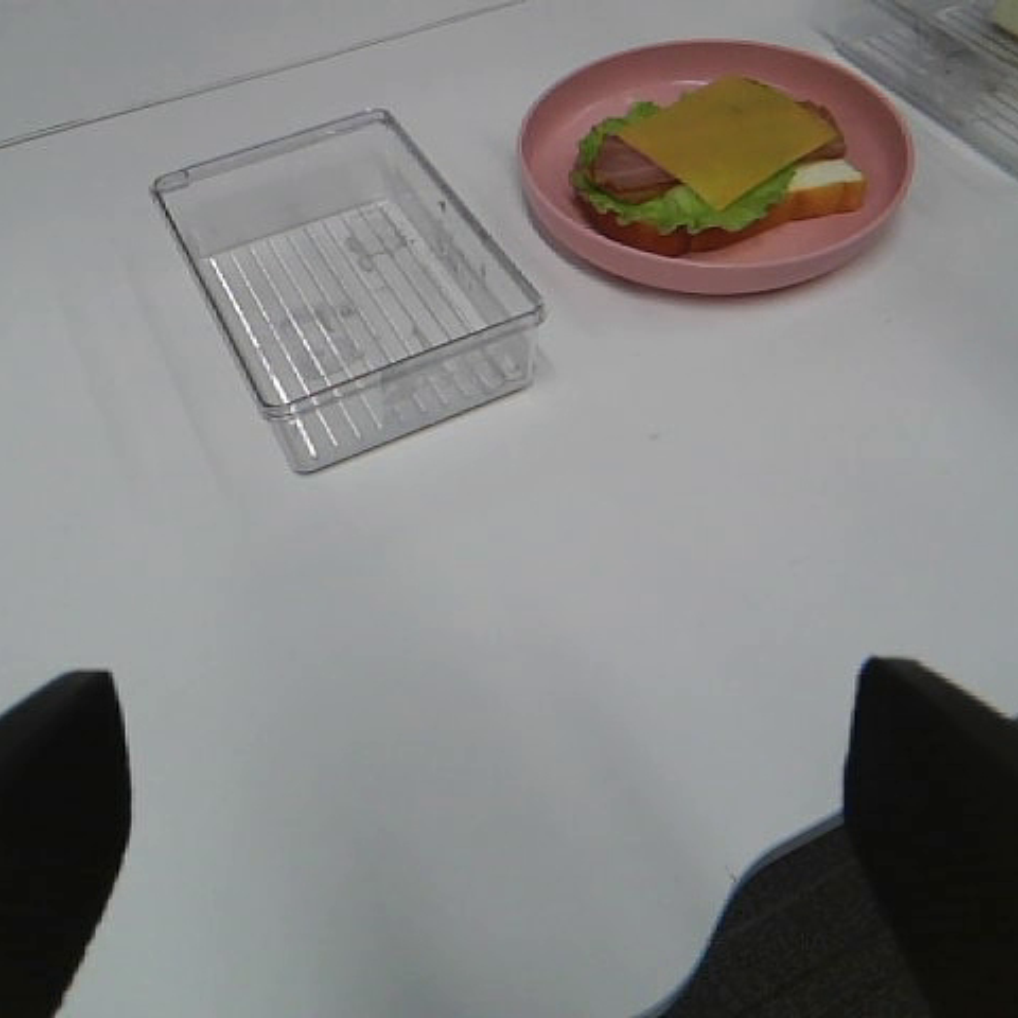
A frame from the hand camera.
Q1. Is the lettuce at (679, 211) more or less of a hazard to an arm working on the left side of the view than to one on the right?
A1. less

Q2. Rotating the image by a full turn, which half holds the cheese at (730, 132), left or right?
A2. right

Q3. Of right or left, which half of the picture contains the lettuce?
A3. right

